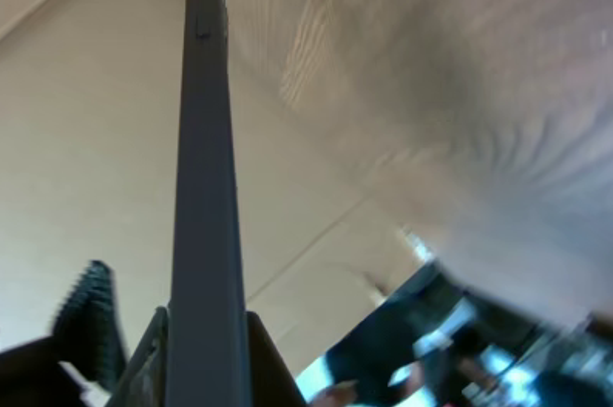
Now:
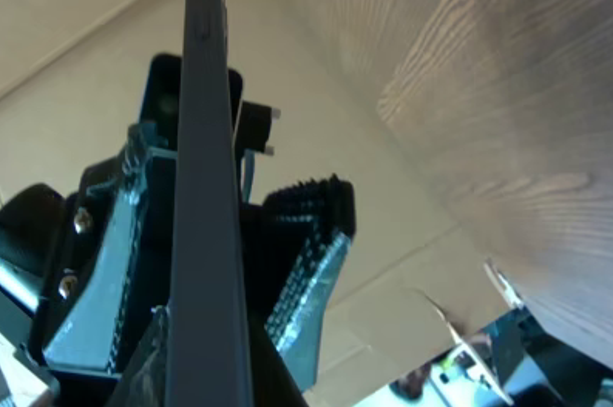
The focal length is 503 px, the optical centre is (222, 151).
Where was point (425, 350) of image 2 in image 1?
[353, 315]
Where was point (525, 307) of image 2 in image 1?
[437, 258]
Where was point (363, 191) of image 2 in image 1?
[279, 175]
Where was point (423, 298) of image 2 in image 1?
[347, 266]
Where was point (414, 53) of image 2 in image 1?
[297, 44]
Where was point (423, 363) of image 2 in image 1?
[353, 327]
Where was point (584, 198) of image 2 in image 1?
[452, 162]
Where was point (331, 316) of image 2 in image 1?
[261, 301]
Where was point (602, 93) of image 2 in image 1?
[443, 73]
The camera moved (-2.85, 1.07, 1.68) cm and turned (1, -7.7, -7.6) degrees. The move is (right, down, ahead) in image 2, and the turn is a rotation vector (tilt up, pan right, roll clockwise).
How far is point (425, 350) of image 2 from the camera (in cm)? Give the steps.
Match in image 1: (353, 315)
Lens distortion: small
Without the rotation = (353, 315) rotated by (-1, 7.7, 7.6) degrees = (404, 353)
Shift in x = 404 - 425 = -21 px
Pixels from centre = 404 - 222 = 182 px
Depth = (focal length * move right - pixels from centre * move ahead) / shift = (503 * (-2.85) - 182 * 1.68) / (-21) = (-1433.55 - 305.76) / (-21) = -1739.31 / (-21) = 82.8 cm
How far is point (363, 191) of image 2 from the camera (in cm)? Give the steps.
Match in image 1: (279, 175)
Lens distortion: small
Without the rotation = (279, 175) rotated by (-1, 7.7, 7.6) degrees = (344, 197)
Shift in x = 344 - 363 = -19 px
Pixels from centre = 344 - 222 = 122 px
Depth = (focal length * move right - pixels from centre * move ahead) / shift = (503 * (-2.85) - 122 * 1.68) / (-19) = (-1433.55 - 204.96) / (-19) = -1638.51 / (-19) = 86.2 cm
